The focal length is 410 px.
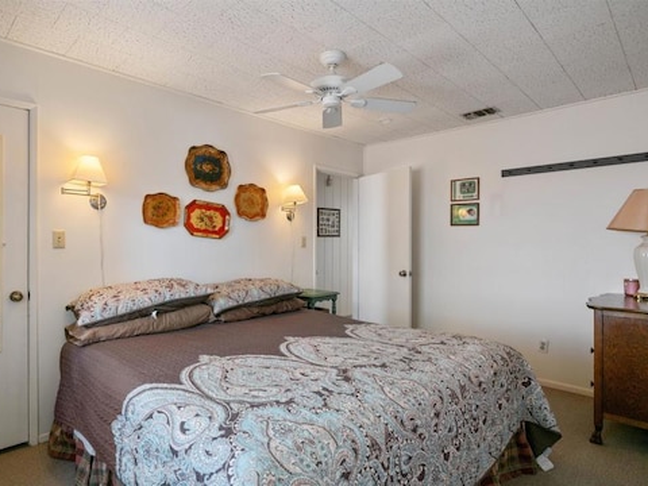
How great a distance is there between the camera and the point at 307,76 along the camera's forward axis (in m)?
2.93

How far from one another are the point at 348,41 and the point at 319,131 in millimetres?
1939

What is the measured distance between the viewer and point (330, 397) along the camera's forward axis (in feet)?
4.89

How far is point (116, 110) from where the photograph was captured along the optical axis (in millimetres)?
2760

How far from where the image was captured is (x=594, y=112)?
3.65m

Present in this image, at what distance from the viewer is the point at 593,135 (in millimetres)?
3664

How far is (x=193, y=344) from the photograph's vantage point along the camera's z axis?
2.18 m

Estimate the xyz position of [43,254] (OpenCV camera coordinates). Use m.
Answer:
(-1.77, 0.07, 2.40)

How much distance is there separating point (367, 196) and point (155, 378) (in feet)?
11.4

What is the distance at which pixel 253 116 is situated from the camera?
3720mm

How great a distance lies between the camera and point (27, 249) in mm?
2354

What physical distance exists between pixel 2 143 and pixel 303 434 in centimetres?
243

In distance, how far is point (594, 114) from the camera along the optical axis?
12.0ft

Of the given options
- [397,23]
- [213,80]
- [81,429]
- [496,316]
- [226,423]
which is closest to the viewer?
[226,423]

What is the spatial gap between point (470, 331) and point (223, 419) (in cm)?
352

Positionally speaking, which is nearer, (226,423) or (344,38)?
(226,423)

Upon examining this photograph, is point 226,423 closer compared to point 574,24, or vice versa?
point 226,423

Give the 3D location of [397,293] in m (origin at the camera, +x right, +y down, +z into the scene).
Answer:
(0.77, 0.54, 4.49)

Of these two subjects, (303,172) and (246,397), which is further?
(303,172)

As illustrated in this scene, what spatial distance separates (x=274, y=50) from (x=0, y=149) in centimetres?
176

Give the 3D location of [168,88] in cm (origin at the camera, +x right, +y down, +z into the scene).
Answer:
(-121, -119, 304)

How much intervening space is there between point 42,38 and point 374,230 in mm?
3457

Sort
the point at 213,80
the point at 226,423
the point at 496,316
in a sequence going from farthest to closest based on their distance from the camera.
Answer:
the point at 496,316
the point at 213,80
the point at 226,423
